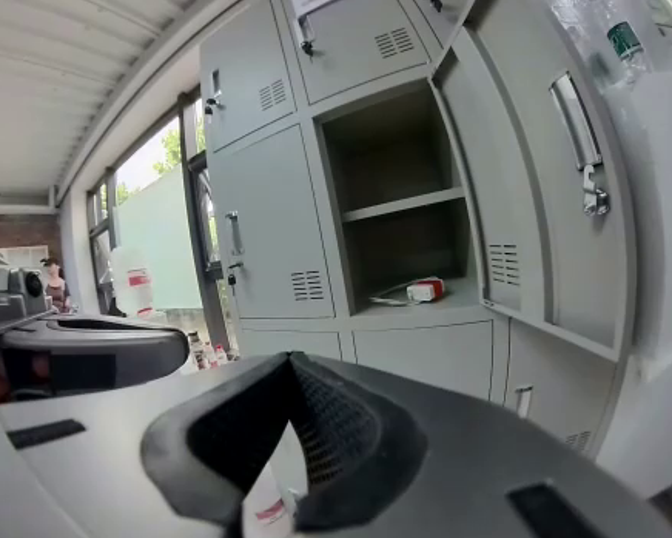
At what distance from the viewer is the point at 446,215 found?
0.725 meters

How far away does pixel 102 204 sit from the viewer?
2.006 metres

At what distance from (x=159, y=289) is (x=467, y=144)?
2.247m

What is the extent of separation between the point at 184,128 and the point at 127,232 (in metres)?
1.331

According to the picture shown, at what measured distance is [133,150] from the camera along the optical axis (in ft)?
5.400

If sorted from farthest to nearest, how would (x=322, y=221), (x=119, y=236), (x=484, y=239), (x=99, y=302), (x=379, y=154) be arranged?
(x=99, y=302), (x=119, y=236), (x=379, y=154), (x=322, y=221), (x=484, y=239)

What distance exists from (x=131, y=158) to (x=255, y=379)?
291.4cm

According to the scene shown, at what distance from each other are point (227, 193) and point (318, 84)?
329 mm

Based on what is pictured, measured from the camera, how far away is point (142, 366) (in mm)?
84

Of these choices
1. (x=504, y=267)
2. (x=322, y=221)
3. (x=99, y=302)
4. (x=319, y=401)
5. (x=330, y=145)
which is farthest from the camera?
(x=99, y=302)

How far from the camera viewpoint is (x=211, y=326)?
1449 mm

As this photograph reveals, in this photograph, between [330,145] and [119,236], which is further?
[119,236]

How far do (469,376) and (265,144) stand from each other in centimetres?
62.3

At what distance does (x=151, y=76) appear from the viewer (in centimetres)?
107.0

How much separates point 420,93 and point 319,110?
0.204 m

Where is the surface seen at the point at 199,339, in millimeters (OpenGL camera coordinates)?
(-979, -552, -1517)

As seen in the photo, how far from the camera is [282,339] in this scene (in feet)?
1.683

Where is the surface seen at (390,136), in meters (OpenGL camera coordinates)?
(0.174, 0.385, -0.624)

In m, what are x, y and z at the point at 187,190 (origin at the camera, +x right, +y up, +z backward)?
(-1.019, 0.530, -1.334)

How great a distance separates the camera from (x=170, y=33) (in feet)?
2.776

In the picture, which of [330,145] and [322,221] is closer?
[322,221]

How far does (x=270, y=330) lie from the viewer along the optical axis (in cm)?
52.0

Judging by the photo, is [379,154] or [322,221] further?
[379,154]
